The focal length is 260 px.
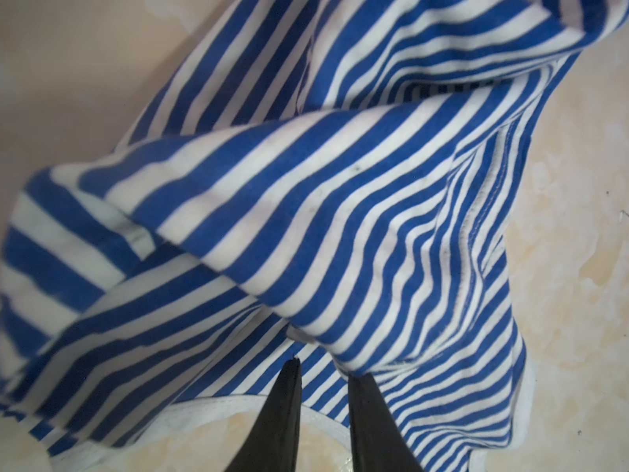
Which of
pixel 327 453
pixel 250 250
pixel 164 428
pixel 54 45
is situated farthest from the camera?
pixel 327 453

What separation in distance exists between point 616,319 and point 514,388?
12.0cm

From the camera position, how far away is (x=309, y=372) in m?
0.12

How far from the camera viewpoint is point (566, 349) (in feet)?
0.57

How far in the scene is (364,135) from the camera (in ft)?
0.24

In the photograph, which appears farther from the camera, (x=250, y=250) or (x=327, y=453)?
(x=327, y=453)

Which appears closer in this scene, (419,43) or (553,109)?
(419,43)

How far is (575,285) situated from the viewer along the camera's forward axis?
16.9 cm

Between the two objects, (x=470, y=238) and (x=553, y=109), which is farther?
(x=553, y=109)

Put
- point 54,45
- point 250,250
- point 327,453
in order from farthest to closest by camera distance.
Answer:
1. point 327,453
2. point 54,45
3. point 250,250

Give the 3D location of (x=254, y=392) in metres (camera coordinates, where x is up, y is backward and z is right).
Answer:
(-0.066, -0.121, -0.027)

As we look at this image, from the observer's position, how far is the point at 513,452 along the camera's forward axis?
17.3 cm

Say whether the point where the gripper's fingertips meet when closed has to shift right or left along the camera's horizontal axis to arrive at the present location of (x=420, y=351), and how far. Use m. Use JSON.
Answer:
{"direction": "right", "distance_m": 0.034}

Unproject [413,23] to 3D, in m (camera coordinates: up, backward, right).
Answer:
(0.052, -0.067, 0.026)

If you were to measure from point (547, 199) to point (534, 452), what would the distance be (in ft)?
0.52

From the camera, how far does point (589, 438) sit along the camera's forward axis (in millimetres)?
191

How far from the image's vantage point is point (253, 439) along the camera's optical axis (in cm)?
6.2

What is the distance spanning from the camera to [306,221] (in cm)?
7.1

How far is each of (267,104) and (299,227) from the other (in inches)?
2.24

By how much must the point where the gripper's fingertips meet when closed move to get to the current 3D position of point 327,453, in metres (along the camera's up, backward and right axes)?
(-0.056, -0.043, 0.006)

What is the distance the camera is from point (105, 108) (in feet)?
0.32

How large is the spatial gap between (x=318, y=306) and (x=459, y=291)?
0.203 feet

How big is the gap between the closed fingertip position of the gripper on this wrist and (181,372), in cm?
5.4

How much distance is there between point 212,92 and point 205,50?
13mm

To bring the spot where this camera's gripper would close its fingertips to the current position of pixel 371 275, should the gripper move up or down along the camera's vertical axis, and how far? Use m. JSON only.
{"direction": "up", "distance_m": 0.037}

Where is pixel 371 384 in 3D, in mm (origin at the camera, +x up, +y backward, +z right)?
(-41, -79, 17)

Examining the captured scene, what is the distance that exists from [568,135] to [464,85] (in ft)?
0.41
